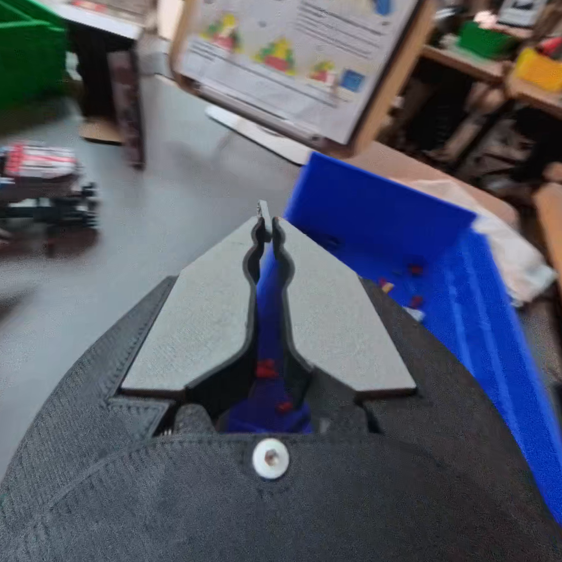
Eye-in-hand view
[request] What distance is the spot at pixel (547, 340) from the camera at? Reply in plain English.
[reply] Somewhere near 43.5 cm.
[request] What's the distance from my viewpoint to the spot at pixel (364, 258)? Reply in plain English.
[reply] Estimated at 41.1 cm.
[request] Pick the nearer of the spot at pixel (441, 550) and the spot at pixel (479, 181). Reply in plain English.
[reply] The spot at pixel (441, 550), by the look of it.
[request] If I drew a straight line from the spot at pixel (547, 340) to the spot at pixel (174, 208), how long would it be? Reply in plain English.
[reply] Approximately 52.0 cm.
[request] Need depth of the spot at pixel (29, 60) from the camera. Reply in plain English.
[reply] It's about 36.7 cm away.
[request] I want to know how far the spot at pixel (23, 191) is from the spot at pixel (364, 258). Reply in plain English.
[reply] Roughly 37.7 cm in a straight line.
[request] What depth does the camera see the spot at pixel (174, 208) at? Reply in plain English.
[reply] The camera is 36.9 cm from the spot at pixel (174, 208).
